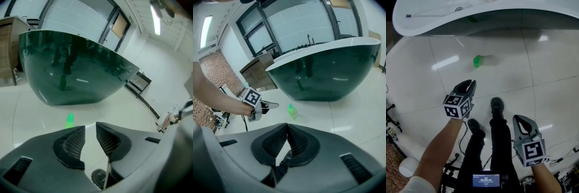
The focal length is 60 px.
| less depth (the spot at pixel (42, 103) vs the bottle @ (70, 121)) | bottle @ (70, 121) |
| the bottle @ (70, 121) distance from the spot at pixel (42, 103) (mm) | 387 |
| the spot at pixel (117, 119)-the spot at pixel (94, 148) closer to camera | spot at pixel (94, 148) |
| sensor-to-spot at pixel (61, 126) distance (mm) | 340 |
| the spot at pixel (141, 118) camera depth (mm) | 1035 |
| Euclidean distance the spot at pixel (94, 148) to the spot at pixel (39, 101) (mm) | 592 |
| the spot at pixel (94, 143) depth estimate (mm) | 353 |
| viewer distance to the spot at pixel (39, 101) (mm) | 363 |
